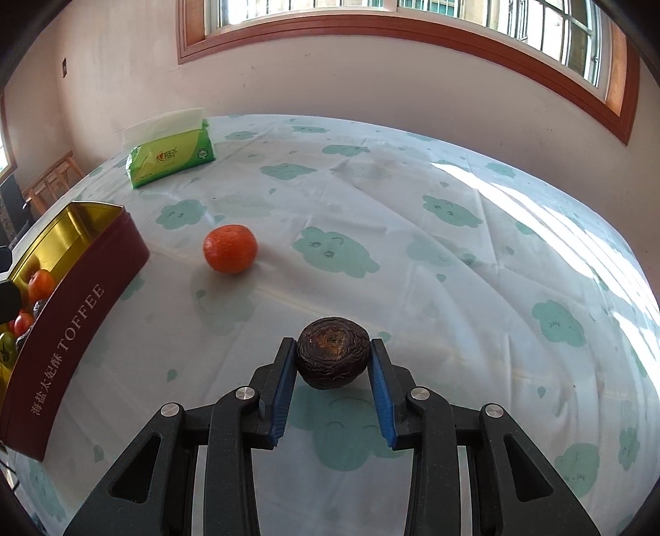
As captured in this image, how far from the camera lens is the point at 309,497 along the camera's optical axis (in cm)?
8.5

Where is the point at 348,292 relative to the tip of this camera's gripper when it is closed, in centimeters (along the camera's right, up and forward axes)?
(1.0, 2.8, 3.4)

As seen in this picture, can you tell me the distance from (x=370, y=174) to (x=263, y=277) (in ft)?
0.595

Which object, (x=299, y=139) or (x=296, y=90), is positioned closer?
(x=299, y=139)

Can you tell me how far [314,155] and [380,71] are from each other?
44.7cm

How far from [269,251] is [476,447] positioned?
17.5 centimetres

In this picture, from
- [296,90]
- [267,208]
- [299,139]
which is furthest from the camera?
[296,90]

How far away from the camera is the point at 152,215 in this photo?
22.3cm

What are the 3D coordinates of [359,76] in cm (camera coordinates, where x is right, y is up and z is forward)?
(7.5, 54.3, 51.9)

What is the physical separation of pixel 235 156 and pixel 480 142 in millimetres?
603

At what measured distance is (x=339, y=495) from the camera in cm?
8.6

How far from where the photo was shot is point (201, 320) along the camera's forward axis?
0.145 meters

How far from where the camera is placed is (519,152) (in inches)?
18.84

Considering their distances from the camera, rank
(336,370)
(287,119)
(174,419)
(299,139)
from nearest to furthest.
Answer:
(174,419)
(336,370)
(299,139)
(287,119)

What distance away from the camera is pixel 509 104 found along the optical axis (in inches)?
16.01

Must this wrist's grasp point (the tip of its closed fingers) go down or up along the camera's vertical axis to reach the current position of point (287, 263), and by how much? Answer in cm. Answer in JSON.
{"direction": "up", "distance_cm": 4.8}

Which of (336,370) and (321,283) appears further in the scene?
(321,283)

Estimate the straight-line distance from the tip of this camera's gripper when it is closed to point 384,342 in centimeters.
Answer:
3.2

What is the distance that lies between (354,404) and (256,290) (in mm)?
94

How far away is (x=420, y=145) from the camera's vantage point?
361 mm

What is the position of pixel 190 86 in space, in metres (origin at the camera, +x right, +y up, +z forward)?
(-0.546, 0.752, 0.659)

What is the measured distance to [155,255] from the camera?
0.600ft

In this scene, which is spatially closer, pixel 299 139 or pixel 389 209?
pixel 389 209

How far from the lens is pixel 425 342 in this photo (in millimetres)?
140

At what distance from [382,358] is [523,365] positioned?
110 millimetres

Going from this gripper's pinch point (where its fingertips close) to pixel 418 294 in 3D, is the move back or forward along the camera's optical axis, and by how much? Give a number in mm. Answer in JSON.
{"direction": "forward", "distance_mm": 34}

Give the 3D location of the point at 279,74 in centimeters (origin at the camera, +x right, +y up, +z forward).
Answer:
(-15.6, 62.1, 57.0)
